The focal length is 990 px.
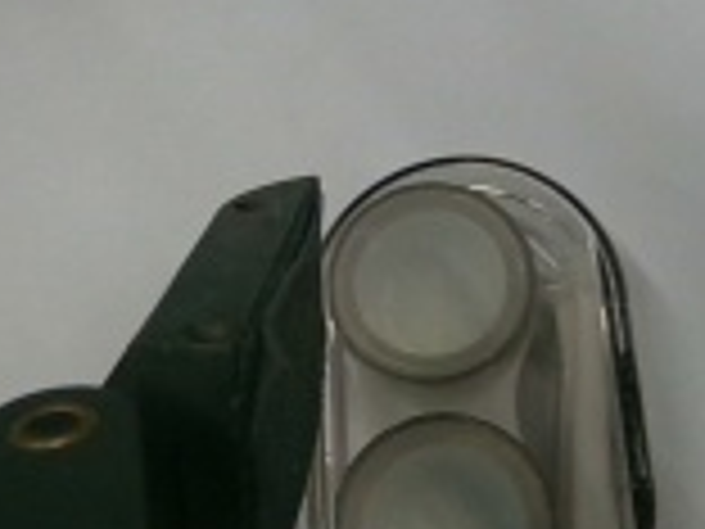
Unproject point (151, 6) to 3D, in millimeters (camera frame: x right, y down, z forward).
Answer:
(-33, -43, 165)

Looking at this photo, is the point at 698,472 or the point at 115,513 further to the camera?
the point at 698,472

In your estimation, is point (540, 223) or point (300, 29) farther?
point (300, 29)

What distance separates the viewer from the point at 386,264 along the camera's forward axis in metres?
0.127

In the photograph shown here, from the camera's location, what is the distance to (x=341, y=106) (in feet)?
0.506

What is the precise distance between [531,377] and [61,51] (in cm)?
9.6

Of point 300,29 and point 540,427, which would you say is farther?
point 300,29

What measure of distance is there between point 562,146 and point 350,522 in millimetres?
65

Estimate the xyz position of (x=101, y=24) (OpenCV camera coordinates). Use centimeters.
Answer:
(-4.1, -4.0, 16.5)

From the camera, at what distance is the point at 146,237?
152 mm

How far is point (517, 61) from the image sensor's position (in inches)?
6.01

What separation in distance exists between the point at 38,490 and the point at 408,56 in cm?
10.5

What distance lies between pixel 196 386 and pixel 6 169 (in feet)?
0.318

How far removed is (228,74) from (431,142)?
0.035 metres

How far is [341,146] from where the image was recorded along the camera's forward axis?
0.499 feet

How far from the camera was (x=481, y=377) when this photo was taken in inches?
4.80

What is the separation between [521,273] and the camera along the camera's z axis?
123 millimetres

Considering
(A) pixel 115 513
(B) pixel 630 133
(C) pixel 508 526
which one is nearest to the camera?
(A) pixel 115 513

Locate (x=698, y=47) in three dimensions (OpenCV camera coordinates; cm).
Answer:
(5.5, -3.4, 14.9)

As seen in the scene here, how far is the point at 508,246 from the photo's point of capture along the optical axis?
0.125m

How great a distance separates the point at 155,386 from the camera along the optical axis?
0.246 ft

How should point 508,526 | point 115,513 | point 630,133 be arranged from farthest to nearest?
point 630,133, point 508,526, point 115,513

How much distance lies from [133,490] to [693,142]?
108 mm
